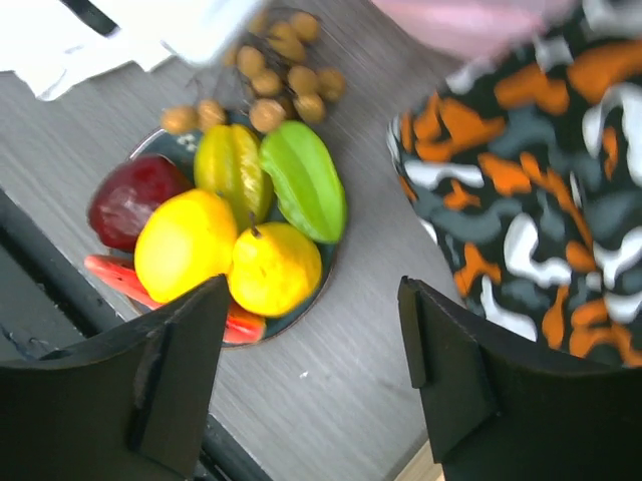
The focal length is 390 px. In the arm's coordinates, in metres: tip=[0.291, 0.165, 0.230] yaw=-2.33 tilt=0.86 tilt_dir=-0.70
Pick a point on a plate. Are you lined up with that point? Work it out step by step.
Plate: pixel (177, 147)
Going straight down, the gripper lands at: (334, 258)
Error right in the picture ≈ -0.143 m
Error up in the picture ≈ 0.097 m
Picture right, in the arm's axes = (cos(yaw), sin(yaw)) = (cos(-2.33), sin(-2.33)) = (-0.688, -0.725)
Picture up, in the arm's axes = (-sin(yaw), cos(yaw)) = (0.725, -0.688)
Move = error right × picture right + error up × picture up = -0.143 × (-0.688, -0.725) + 0.097 × (0.725, -0.688) = (0.169, 0.037) m
New position = tip + move = (0.291, 0.165) + (0.169, 0.037) = (0.460, 0.202) m
Distance to move = √(0.169² + 0.037²) = 0.173 m
Lined up (within 0.02 m)? 0.173 ≥ 0.02, so no
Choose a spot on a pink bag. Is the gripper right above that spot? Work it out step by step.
Pink bag: pixel (466, 29)
Going straight down, the gripper lands at: (334, 258)
Error right in the picture ≈ 0.082 m
Error up in the picture ≈ 0.144 m
Picture right, in the arm's axes = (cos(yaw), sin(yaw)) = (cos(-2.33), sin(-2.33)) = (-0.688, -0.725)
Picture up, in the arm's axes = (-sin(yaw), cos(yaw)) = (0.725, -0.688)
Move = error right × picture right + error up × picture up = 0.082 × (-0.688, -0.725) + 0.144 × (0.725, -0.688) = (0.048, -0.159) m
New position = tip + move = (0.291, 0.165) + (0.048, -0.159) = (0.339, 0.006) m
Distance to move = √(0.048² + (-0.159)²) = 0.166 m
Lined up (within 0.02 m)? 0.166 ≥ 0.02, so no
